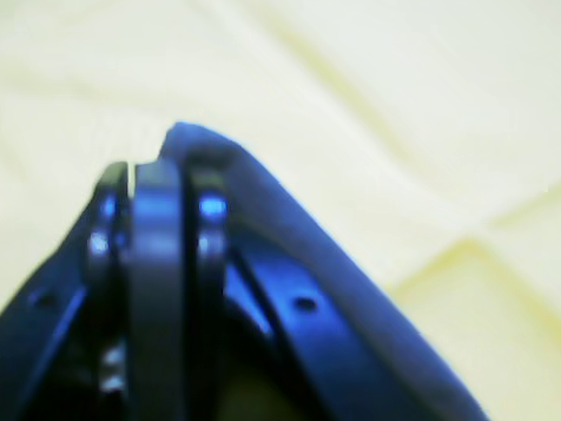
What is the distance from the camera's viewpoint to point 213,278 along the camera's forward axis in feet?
0.302

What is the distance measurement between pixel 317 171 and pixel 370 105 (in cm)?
4.9

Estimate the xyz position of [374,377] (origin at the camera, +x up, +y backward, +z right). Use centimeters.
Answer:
(-1.8, -7.2, 1.0)

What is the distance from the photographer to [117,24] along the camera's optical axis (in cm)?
37.1

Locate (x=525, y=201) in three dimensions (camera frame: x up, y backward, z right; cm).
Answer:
(0.4, -31.4, 10.7)

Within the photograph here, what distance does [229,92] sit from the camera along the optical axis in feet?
1.132

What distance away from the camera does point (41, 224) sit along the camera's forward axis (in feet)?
0.973

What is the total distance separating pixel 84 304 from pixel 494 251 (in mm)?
246

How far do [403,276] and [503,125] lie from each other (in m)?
0.100

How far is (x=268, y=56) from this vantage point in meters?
0.359

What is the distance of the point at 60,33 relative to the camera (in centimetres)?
36.5

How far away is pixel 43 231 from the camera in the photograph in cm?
29.4

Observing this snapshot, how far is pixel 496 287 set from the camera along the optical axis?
29.0 centimetres

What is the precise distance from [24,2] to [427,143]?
0.249m

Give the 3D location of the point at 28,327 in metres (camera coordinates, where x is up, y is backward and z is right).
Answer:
(-0.014, -0.075, -0.031)

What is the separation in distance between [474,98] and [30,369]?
0.314m

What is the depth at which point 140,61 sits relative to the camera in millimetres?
355
